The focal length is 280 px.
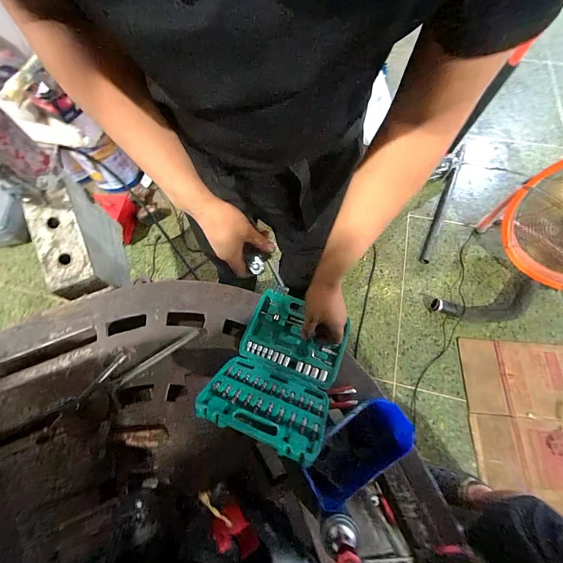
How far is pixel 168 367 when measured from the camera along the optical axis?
0.703 metres

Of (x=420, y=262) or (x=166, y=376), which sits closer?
(x=166, y=376)

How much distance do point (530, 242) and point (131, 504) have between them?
5.681ft

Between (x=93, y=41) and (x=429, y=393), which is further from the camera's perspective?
(x=429, y=393)

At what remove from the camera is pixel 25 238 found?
4.595ft

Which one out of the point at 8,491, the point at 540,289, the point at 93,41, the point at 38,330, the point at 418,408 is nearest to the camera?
the point at 93,41

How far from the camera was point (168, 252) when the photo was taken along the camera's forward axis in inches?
55.07

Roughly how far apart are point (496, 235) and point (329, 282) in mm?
1334

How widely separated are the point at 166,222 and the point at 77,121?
21.67 inches

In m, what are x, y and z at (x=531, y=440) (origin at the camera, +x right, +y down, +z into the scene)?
(0.935, 0.595, 1.030)

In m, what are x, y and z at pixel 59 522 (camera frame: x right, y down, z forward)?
(-0.416, 0.453, 0.517)

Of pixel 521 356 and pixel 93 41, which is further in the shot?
pixel 521 356

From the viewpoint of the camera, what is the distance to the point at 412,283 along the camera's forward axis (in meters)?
1.277

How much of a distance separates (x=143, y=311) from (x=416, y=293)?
111.2cm

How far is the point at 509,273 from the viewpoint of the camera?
1261 mm

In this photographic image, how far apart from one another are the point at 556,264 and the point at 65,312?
183.4 centimetres

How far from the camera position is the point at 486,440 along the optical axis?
40.24 inches

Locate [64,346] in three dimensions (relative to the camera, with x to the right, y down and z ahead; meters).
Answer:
(-0.579, 0.173, 0.734)

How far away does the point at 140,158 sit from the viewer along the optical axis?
0.363 metres

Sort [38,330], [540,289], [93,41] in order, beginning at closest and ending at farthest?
1. [93,41]
2. [38,330]
3. [540,289]

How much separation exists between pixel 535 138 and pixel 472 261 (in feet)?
3.170

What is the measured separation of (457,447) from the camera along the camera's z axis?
3.325ft

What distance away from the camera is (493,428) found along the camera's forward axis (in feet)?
3.413
